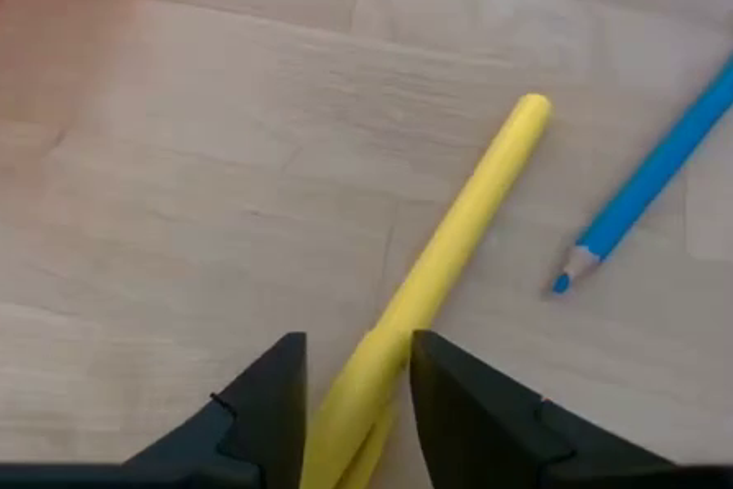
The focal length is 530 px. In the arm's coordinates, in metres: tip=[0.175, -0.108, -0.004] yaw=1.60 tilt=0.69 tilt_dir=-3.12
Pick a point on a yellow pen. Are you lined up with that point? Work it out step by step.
Yellow pen: at (468, 210)
Where the gripper would land, going straight down: (354, 355)
Offset right in the picture ≈ 0.028 m
Offset up in the picture ≈ 0.034 m
Picture right, in the arm's axes = (cos(yaw), sin(yaw)) = (cos(1.60), sin(1.60)) = (-0.029, 1.000)
Picture up, in the arm's axes = (-sin(yaw), cos(yaw)) = (-1.000, -0.029)
Move = offset right · picture right + offset up · picture up = 0.028 · (-0.029, 1.000) + 0.034 · (-1.000, -0.029) = (-0.035, 0.027) m
Target = tip + move = (0.175, -0.108) + (-0.035, 0.027) = (0.140, -0.081) m
Length of the move = √((-0.035)² + 0.027²) = 0.044 m
Lined up (within 0.02 m)? 0.044 ≥ 0.02, so no
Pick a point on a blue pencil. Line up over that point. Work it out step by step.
Blue pencil: at (674, 145)
Where the gripper would land, going straight down: (354, 355)
Offset right in the picture ≈ 0.084 m
Offset up in the picture ≈ 0.053 m
Picture right, in the arm's axes = (cos(yaw), sin(yaw)) = (cos(1.60), sin(1.60)) = (-0.029, 1.000)
Picture up, in the arm's axes = (-sin(yaw), cos(yaw)) = (-1.000, -0.029)
Move = offset right · picture right + offset up · picture up = 0.084 · (-0.029, 1.000) + 0.053 · (-1.000, -0.029) = (-0.055, 0.082) m
Target = tip + move = (0.175, -0.108) + (-0.055, 0.082) = (0.120, -0.026) m
Length of the move = √((-0.055)² + 0.082²) = 0.099 m
Lined up to begin with (within 0.02 m)? 0.099 ≥ 0.02, so no
